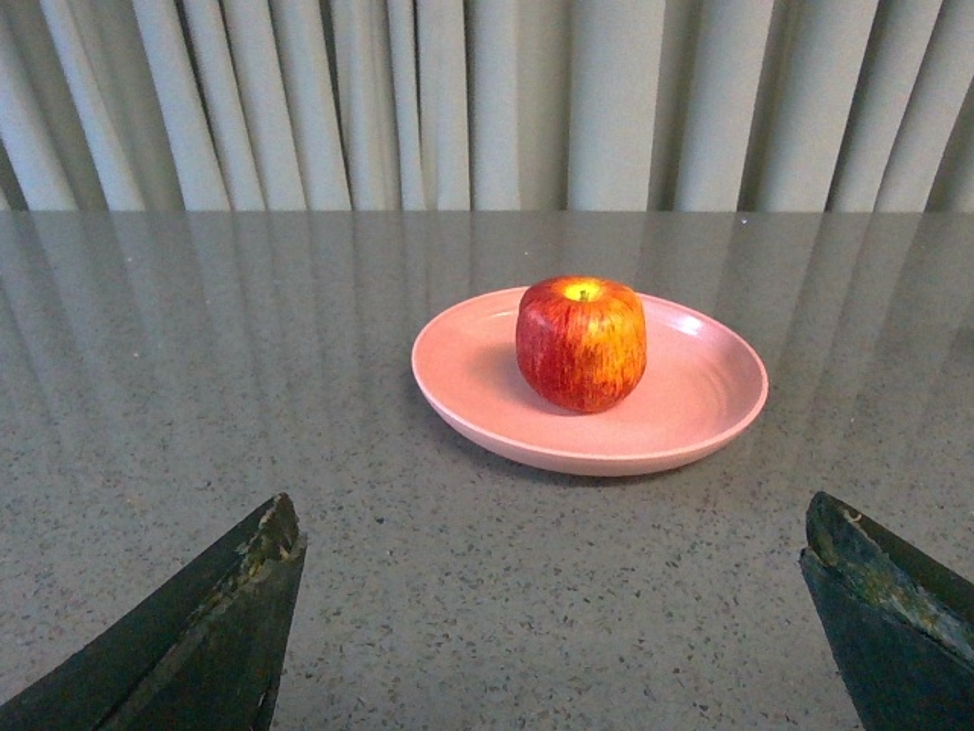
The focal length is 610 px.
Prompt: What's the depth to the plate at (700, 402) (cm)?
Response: 34.1cm.

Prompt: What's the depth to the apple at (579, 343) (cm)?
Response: 30.0cm.

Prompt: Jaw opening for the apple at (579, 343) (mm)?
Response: Something like 67mm.

